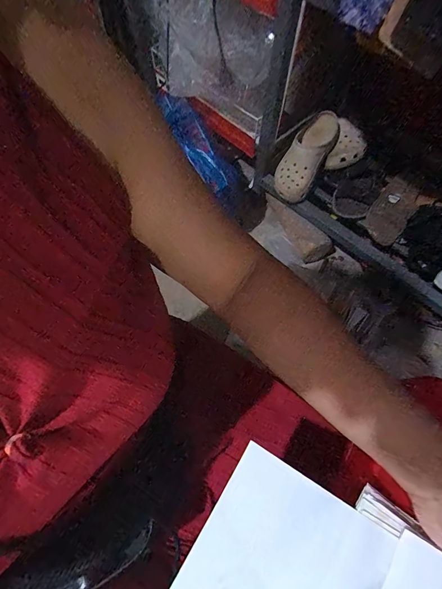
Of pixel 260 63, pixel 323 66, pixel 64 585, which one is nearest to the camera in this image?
pixel 64 585

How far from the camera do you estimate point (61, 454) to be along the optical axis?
0.579ft

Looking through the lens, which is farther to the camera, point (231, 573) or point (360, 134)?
point (360, 134)

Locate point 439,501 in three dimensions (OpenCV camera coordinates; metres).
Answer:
(0.133, 0.126, 0.201)

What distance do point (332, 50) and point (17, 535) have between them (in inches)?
36.96

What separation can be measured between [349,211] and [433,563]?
2.544ft

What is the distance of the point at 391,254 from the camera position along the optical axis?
83.7 cm

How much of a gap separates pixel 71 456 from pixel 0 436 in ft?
0.13

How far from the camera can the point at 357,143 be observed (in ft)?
2.90

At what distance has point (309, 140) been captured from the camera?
0.97 metres

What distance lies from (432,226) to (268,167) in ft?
1.47

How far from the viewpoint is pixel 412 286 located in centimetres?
83.5

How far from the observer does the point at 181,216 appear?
0.28 meters

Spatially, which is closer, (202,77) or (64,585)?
(64,585)

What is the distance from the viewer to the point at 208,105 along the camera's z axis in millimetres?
903

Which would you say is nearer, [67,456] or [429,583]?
[67,456]

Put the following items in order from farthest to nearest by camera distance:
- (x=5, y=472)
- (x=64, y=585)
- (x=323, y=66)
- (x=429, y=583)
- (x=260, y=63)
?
(x=323, y=66), (x=260, y=63), (x=64, y=585), (x=429, y=583), (x=5, y=472)

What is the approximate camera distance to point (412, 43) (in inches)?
15.97

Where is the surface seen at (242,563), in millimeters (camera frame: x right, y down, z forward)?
(15, 182, 224)

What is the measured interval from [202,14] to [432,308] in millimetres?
881

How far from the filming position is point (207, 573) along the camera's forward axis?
22.6 cm

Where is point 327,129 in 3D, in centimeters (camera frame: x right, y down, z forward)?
(28.8, -44.6, 89.2)

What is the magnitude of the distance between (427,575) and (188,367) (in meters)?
0.26
